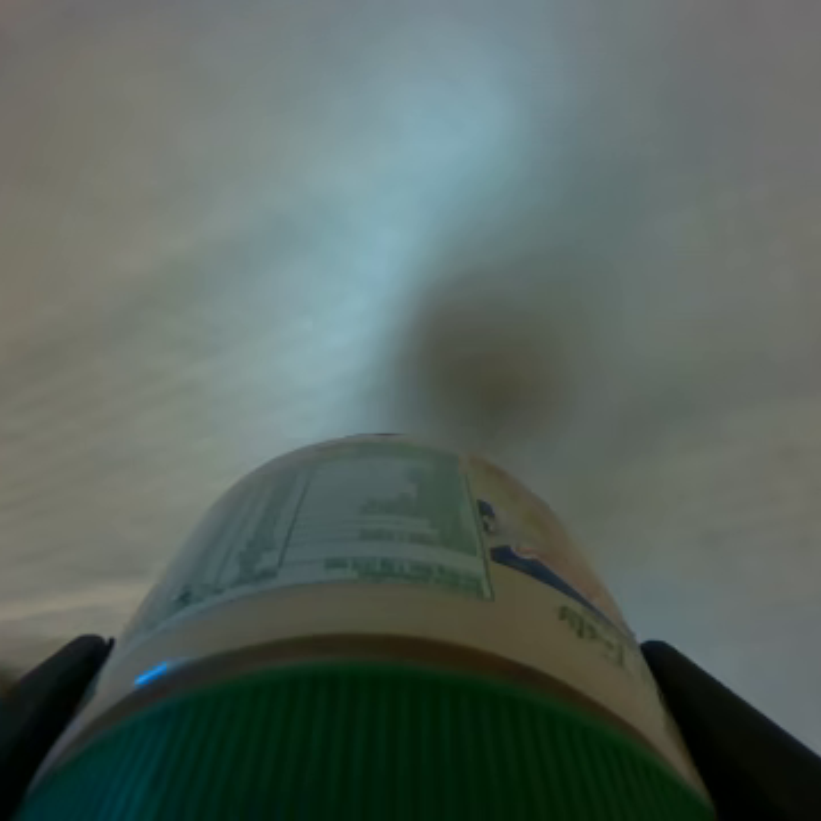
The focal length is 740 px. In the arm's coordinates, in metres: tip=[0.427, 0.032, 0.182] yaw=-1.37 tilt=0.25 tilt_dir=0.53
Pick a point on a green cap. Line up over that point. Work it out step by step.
Green cap: pixel (386, 742)
Spot straight below the gripper: (423, 405)
Offset right in the picture ≈ 0.004 m
Offset up in the picture ≈ 0.016 m, ignoring height (the point only appears below the landing spot because of the viewpoint)
Picture right, in the arm's axes = (cos(yaw), sin(yaw)) = (cos(-1.37), sin(-1.37)) = (0.199, -0.980)
Picture up, in the arm's axes = (-sin(yaw), cos(yaw)) = (0.980, 0.199)
Move = offset right · picture right + offset up · picture up = 0.004 · (0.199, -0.980) + 0.016 · (0.980, 0.199) = (0.016, -0.001) m
New position = tip + move = (0.427, 0.032) + (0.016, -0.001) = (0.443, 0.031) m
Length of the move = √(0.016² + (-0.001)²) = 0.016 m
Lined up before moving (within 0.02 m)? 0.016 < 0.02, so yes
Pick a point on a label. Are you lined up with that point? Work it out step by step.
Label: pixel (350, 523)
Spot straight below the gripper: (423, 405)
Offset right in the picture ≈ -0.002 m
Offset up in the picture ≈ 0.024 m, ignoring height (the point only appears below the landing spot because of the viewpoint)
Picture right, in the arm's axes = (cos(yaw), sin(yaw)) = (cos(-1.37), sin(-1.37)) = (0.199, -0.980)
Picture up, in the arm's axes = (-sin(yaw), cos(yaw)) = (0.980, 0.199)
Move = offset right · picture right + offset up · picture up = -0.002 · (0.199, -0.980) + 0.024 · (0.980, 0.199) = (0.023, 0.007) m
New position = tip + move = (0.427, 0.032) + (0.023, 0.007) = (0.450, 0.039) m
Length of the move = √(0.023² + 0.007²) = 0.024 m
Lined up (within 0.02 m)? 0.024 ≥ 0.02, so no
